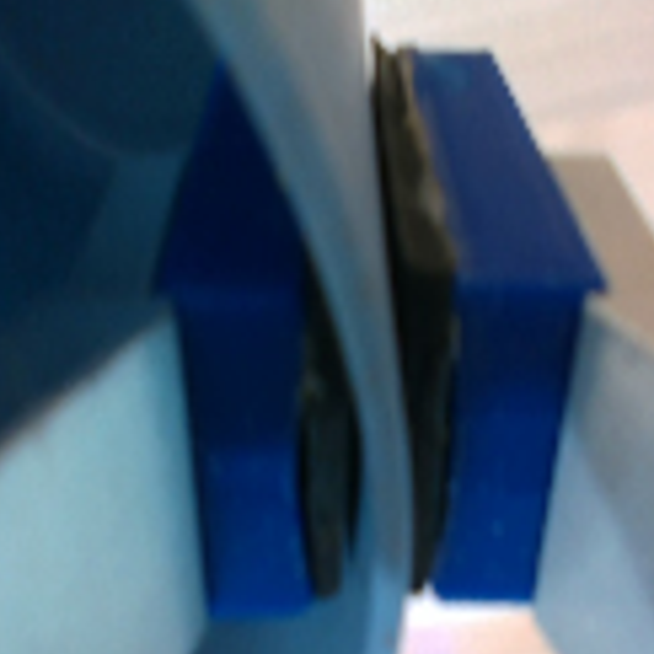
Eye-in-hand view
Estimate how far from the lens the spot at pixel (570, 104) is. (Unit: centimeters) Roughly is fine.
19 centimeters
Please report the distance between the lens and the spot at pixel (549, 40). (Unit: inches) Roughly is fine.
7 inches
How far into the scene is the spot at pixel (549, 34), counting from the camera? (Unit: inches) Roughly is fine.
7 inches
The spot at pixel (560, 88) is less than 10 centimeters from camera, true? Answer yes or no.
no
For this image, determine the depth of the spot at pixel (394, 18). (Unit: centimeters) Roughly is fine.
19 centimeters
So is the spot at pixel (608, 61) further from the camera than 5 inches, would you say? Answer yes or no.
yes
